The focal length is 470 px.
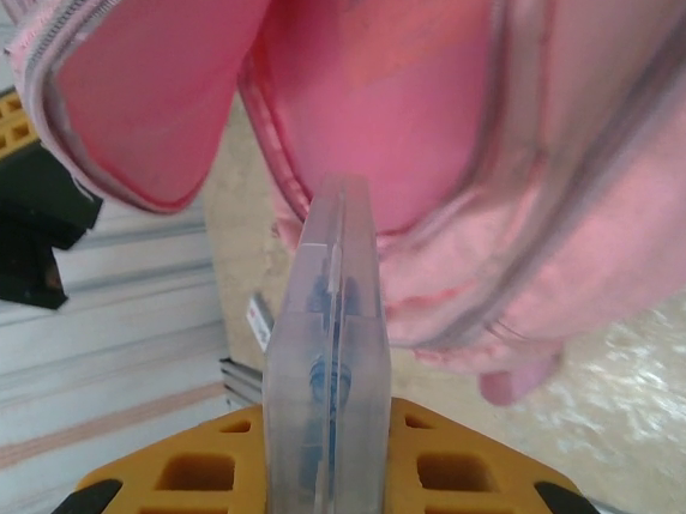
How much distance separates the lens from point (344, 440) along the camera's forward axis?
65 mm

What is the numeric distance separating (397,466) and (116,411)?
0.833 metres

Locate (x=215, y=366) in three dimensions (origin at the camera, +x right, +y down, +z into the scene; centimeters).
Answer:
(-23.6, 20.1, 85.7)

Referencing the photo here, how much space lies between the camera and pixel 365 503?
0.215 feet

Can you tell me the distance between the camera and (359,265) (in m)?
0.090

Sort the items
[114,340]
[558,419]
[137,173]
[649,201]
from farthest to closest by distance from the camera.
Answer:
[114,340]
[558,419]
[137,173]
[649,201]

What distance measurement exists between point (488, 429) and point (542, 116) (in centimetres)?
23.9

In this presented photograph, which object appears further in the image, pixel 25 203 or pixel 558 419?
pixel 558 419

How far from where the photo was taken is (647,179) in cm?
15.7

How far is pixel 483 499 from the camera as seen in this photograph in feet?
0.200

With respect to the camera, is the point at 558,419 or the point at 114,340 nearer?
the point at 558,419

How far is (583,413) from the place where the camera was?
26.7 cm

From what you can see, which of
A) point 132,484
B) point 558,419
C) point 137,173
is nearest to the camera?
point 132,484

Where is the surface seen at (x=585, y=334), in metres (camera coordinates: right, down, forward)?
(0.132, 0.042, 0.257)

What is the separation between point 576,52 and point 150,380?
813 mm

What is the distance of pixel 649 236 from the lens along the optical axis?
0.164 meters

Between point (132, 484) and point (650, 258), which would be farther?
point (650, 258)

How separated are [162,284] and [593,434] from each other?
715 millimetres

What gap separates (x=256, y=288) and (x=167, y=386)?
308mm

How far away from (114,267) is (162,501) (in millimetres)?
800

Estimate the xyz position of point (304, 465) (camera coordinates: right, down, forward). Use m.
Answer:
(-0.006, 0.029, 0.066)

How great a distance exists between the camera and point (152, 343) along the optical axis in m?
0.802

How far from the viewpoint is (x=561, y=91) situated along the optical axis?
0.524ft
